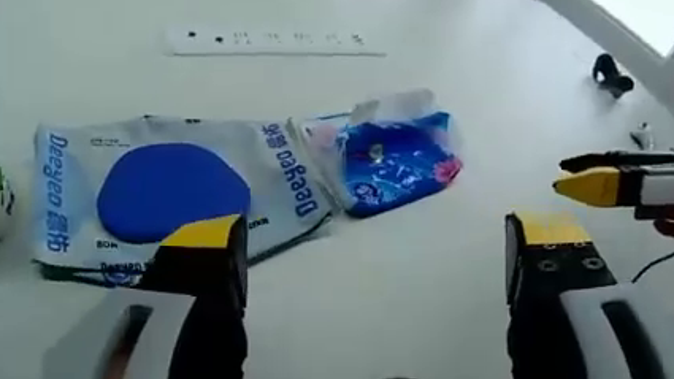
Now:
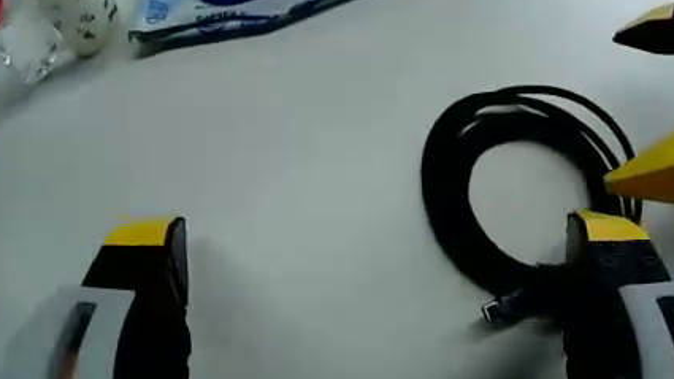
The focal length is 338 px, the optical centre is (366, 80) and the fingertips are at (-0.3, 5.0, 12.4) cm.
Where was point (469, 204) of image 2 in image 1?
out of view
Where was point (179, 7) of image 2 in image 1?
[80, 232]
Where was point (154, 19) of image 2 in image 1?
[55, 245]
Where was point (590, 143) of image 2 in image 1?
out of view
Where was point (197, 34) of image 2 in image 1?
[102, 279]
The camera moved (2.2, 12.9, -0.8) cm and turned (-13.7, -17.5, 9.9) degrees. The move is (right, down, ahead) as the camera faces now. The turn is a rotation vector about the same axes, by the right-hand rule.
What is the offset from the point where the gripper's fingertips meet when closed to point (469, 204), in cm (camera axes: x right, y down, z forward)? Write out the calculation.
Same point in image 1: out of view, so can't triangulate
Depth by eye: about 13.5 cm
Right of the camera: about 4.5 cm
Down from the camera: about 5.4 cm
Offset = (right, down, depth) - fingertips = (4.5, 5.4, 13.5) - (-0.3, 5.0, 12.4) = (4.8, 0.4, 1.1) cm
Between the fingers? maybe
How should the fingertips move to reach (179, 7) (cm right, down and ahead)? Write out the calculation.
Same point in image 1: (80, 232)
Lens distortion: too large to triangulate
Depth by eye: about 20.9 cm
Right of the camera: about -13.2 cm
Down from the camera: about -5.2 cm
Offset = (right, down, depth) - fingertips = (-13.2, -5.2, 20.9) - (-0.3, 5.0, 12.4) = (-12.9, -10.2, 8.5) cm
Between the fingers? no
